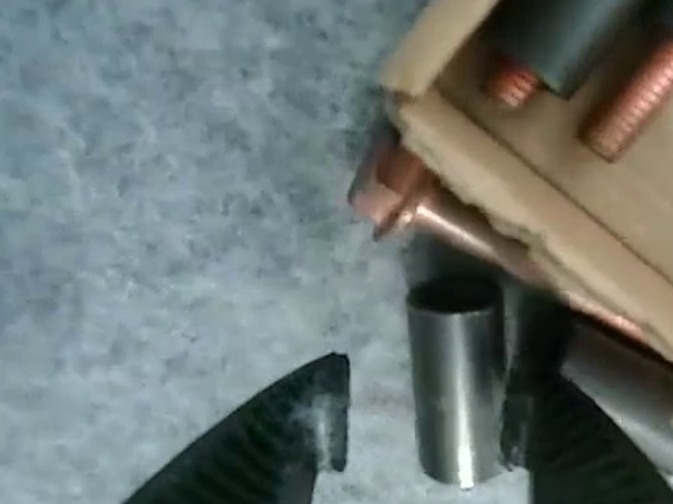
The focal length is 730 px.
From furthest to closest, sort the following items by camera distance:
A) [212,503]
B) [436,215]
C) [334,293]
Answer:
1. [334,293]
2. [436,215]
3. [212,503]

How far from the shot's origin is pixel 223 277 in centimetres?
13.8

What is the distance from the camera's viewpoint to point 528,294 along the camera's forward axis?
13.5cm

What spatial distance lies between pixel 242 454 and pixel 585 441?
0.048 meters

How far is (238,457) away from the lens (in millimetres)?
101

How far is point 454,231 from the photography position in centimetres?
12.0

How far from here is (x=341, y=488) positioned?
150 millimetres

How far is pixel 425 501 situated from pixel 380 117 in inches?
3.11

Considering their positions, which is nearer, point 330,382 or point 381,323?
point 330,382

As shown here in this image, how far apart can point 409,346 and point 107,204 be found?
6.0 centimetres

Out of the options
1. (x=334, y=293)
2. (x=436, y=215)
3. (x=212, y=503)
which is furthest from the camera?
(x=334, y=293)

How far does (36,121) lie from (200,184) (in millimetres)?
29

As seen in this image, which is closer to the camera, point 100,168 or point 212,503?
point 212,503

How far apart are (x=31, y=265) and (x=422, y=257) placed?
0.235ft

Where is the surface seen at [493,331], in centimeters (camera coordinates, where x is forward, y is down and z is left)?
(12.6, 1.4, -2.7)

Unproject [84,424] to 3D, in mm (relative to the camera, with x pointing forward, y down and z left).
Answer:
(149, 34, 49)

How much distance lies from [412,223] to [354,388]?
0.134 ft

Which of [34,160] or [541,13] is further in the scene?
[34,160]

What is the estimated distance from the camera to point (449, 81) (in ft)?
0.402

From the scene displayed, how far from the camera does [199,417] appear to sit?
147 millimetres

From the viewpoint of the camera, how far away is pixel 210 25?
0.408ft

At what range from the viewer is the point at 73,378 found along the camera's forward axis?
14.6 cm

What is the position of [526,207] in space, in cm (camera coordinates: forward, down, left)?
(8.1, -0.5, -2.2)
